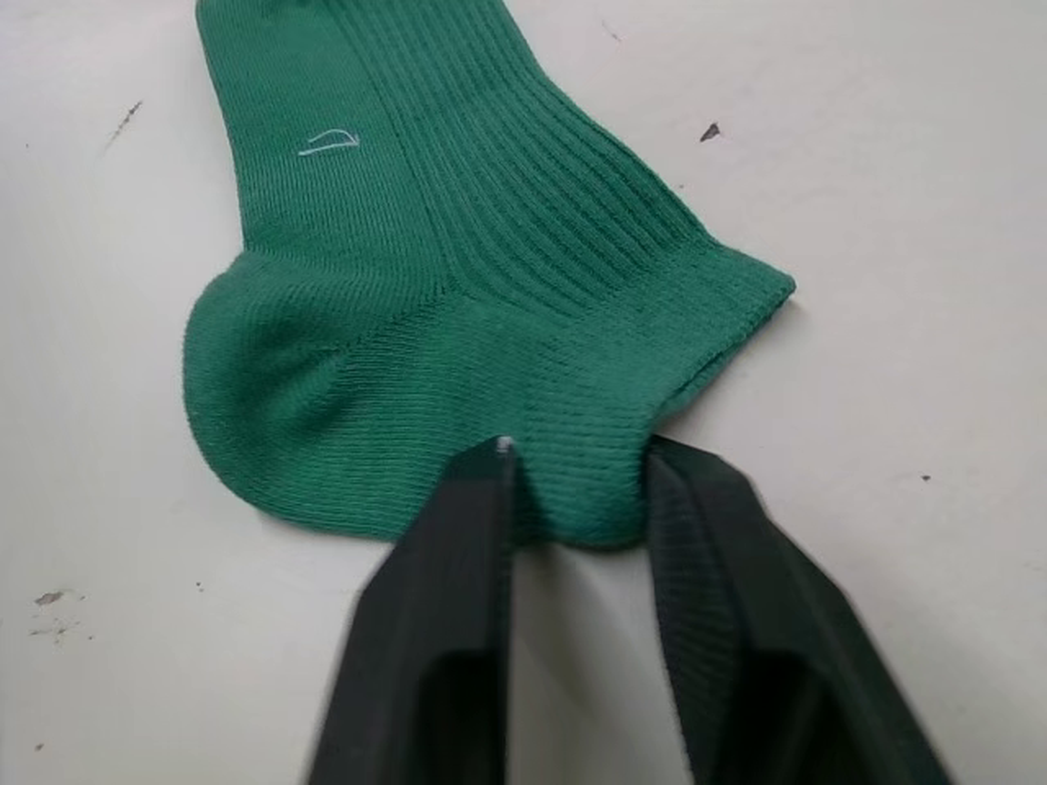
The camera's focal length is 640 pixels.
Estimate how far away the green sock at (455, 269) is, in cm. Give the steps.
Actual span ≈ 10.6 cm
Endpoints: (236, 261), (792, 283)
Span in the image = √((792 - 236)² + (283 - 261)²) = 556 px
Depth = focal length × actual span / span in the image = 640 × 10.6 / 556 = 12.2 cm
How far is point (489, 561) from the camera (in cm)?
6.8
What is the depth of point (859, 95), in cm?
13.6
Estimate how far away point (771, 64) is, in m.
0.14
